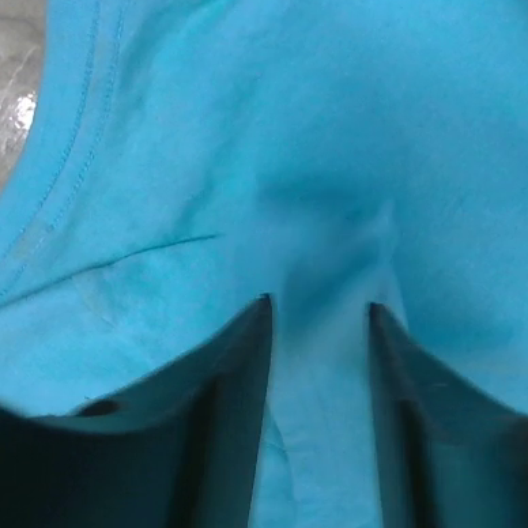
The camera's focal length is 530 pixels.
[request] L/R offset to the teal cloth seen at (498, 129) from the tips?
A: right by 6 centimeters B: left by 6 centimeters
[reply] A
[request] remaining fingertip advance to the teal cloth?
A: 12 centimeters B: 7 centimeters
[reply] B
